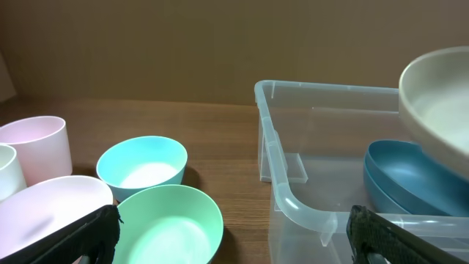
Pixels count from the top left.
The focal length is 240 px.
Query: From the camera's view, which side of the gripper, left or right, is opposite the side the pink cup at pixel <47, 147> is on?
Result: Right
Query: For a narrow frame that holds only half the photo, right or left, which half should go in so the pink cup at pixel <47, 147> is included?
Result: Left
